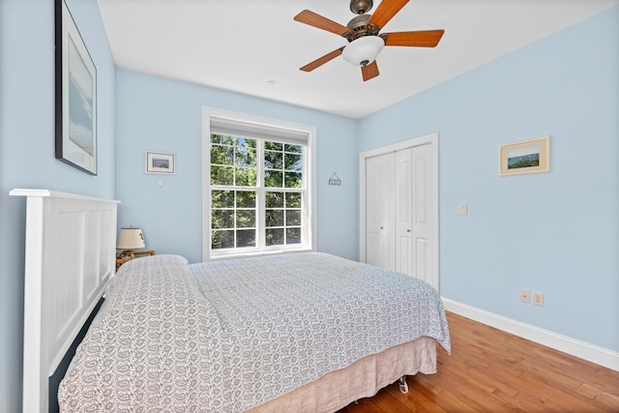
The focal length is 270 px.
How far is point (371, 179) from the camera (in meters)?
4.34

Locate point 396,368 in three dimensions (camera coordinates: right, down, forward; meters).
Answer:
(0.54, 1.01, 1.71)

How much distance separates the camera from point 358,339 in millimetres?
1502

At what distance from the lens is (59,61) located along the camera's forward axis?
117 centimetres

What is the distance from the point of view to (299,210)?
13.7 ft

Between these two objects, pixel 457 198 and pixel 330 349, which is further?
pixel 457 198

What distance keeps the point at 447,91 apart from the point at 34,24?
350 centimetres

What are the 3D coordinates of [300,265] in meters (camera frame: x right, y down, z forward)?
(-0.08, 0.52, 2.38)

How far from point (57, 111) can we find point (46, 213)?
601 millimetres

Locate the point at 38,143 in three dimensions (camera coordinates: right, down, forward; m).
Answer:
(-1.02, -0.24, 1.02)

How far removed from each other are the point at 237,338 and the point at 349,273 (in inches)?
43.3

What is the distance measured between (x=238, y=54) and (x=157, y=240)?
6.98 feet

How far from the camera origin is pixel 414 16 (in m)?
2.08

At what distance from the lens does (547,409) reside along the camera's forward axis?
161cm

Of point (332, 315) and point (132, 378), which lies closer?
point (132, 378)

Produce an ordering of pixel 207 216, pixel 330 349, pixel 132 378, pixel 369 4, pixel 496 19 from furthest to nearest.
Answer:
pixel 207 216, pixel 496 19, pixel 369 4, pixel 330 349, pixel 132 378

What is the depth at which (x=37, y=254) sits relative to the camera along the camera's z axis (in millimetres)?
793

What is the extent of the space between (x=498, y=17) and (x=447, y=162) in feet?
4.79

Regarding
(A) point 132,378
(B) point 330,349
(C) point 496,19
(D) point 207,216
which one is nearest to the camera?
(A) point 132,378

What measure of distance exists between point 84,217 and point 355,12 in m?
1.98

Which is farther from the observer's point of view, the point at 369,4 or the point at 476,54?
the point at 476,54

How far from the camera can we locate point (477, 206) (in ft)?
9.56

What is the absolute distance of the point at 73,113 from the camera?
137cm
